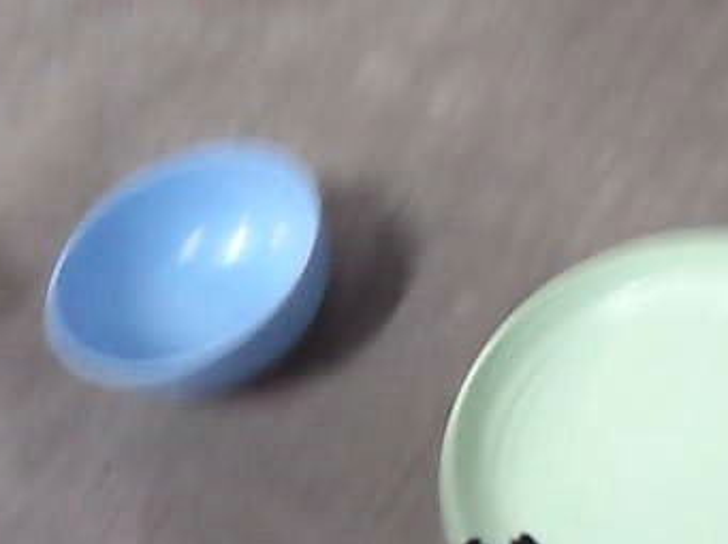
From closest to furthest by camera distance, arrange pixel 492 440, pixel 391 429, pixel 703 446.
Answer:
1. pixel 703 446
2. pixel 492 440
3. pixel 391 429

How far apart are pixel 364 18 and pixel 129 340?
0.263 m

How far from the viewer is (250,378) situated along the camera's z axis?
18.71 inches

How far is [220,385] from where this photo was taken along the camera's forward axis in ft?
1.459

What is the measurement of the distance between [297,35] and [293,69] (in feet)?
0.107

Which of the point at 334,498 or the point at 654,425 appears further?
the point at 334,498

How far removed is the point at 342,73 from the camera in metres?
0.598

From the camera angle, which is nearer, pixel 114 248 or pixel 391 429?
pixel 391 429

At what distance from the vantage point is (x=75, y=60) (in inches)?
27.95

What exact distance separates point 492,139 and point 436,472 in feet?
0.646

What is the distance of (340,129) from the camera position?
1.863 ft

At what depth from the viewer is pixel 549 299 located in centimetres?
41.0

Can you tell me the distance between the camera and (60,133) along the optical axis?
2.169ft

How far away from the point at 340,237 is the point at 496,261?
3.58 inches

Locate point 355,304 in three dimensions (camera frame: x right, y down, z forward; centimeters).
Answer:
(-0.4, 1.6, 48.1)

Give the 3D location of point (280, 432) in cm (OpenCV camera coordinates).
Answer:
(-3.8, 7.4, 44.9)

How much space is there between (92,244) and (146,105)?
0.169 meters

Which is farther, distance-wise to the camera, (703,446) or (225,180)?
(225,180)

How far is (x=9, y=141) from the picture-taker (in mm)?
674

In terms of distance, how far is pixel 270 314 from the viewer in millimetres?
423

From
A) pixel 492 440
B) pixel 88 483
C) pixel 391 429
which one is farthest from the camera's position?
pixel 88 483

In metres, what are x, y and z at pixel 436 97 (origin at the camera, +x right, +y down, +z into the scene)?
(0.042, -0.100, 0.555)

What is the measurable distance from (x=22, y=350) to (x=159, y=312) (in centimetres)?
8.8
